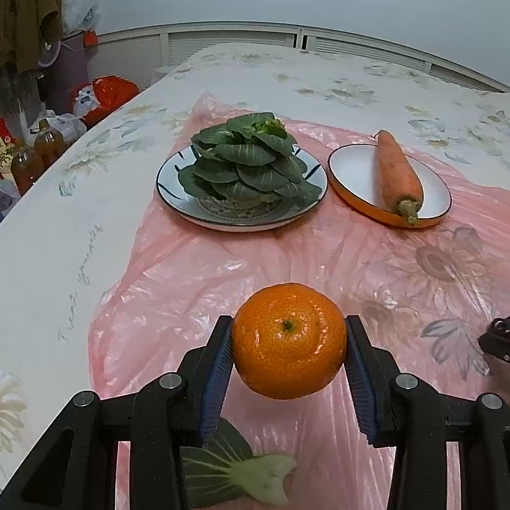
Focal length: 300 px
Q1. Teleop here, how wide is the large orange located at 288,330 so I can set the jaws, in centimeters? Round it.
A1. approx. 4 cm

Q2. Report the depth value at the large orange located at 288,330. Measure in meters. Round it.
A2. approx. 0.09 m

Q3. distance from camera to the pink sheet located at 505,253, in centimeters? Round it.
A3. approx. 31 cm

